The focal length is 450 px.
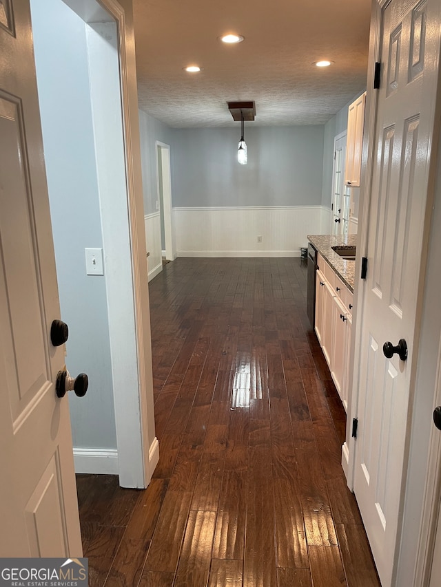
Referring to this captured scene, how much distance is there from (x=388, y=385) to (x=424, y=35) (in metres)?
1.10

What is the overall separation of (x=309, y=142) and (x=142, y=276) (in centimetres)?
703

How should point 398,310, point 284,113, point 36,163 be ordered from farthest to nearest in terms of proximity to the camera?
point 284,113, point 398,310, point 36,163

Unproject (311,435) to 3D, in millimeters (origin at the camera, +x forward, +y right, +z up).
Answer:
(2684, 545, -858)

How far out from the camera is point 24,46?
0.94m

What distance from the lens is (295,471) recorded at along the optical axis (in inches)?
92.7

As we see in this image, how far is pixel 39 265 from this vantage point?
103 cm

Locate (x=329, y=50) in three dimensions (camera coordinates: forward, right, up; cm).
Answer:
(359, 88, 196)

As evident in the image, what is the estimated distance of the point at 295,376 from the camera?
11.6ft

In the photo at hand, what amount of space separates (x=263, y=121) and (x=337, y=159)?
1.65 metres

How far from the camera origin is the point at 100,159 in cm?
191

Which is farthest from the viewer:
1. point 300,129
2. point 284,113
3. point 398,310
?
point 300,129

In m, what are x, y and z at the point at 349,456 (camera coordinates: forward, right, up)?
(2.22, 0.64, -0.81)

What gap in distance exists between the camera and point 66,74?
6.28ft

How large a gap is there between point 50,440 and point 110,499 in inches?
49.8

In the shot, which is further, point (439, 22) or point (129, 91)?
point (129, 91)

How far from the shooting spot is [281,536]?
191 centimetres

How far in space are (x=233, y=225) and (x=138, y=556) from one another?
24.4 ft

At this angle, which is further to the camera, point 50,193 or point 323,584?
point 50,193

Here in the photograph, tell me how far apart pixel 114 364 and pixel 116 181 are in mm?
846

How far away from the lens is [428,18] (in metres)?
1.20

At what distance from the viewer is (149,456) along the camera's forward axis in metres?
2.30

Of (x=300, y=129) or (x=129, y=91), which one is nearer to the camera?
(x=129, y=91)
